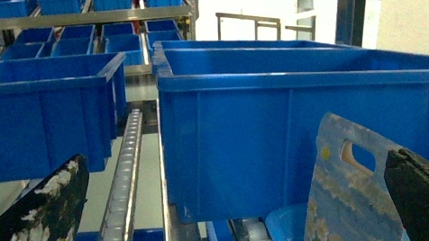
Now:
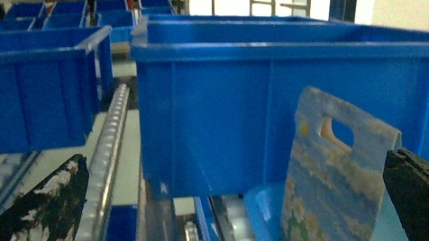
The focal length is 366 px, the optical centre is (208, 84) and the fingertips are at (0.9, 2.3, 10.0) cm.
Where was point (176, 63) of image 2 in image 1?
[201, 92]
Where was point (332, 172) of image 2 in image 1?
[355, 194]
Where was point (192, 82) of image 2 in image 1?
[215, 110]
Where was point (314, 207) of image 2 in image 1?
[338, 228]
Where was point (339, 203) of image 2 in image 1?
[363, 224]
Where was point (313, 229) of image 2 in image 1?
out of view
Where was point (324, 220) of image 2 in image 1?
out of view
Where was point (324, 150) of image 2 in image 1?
[346, 174]
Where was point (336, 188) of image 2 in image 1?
[360, 210]
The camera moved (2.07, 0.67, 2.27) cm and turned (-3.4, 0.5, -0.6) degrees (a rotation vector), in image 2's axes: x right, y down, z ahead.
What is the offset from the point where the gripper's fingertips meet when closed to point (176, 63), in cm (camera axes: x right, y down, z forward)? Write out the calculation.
Same point in image 1: (201, 92)
Lens distortion: small
With the camera's turn undone = (201, 92) rotated by (3.4, -0.5, 0.6) degrees = (198, 70)
Shift in x = 198 - 176 = 22 px
Pixels from centre = 198 - 208 = -10 px
Depth = (focal length × move right - pixels from centre × move ahead) / shift = (366 × 2.07 - (-10) × 2.27) / 22 = (757.62 - (-22.7)) / 22 = 780.32 / 22 = 35.5 cm
Right of the camera = (x - centre x) × depth / focal length = (176 - 208) × 35.5 / 366 = -3.1 cm
Down from the camera = (y - centre y) × depth / focal length = (63 - 84) × 35.5 / 366 = -2.0 cm
From the fingertips = (right, down, depth) - fingertips = (-3.1, -2.0, 35.5) - (0.9, 2.3, 10.0) = (-4.0, -4.3, 25.5) cm
Is that point where the fingertips would close? no
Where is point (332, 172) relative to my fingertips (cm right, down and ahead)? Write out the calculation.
Same point in image 1: (355, 194)
Lens distortion: small
With the camera's turn undone = (355, 194) rotated by (3.4, -0.5, 0.6) degrees = (348, 172)
Shift in x = 348 - 332 = 16 px
Pixels from centre = 348 - 208 = 140 px
Depth = (focal length × move right - pixels from centre × move ahead) / shift = (366 × 2.07 - 140 × 2.27) / 16 = (757.62 - 317.8) / 16 = 439.82 / 16 = 27.5 cm
Right of the camera = (x - centre x) × depth / focal length = (332 - 208) × 27.5 / 366 = 9.3 cm
Down from the camera = (y - centre y) × depth / focal length = (172 - 84) × 27.5 / 366 = 6.6 cm
From the fingertips = (right, down, depth) - fingertips = (9.3, 6.6, 27.5) - (0.9, 2.3, 10.0) = (8.4, 4.3, 17.5) cm
Is that point where the fingertips would close? no
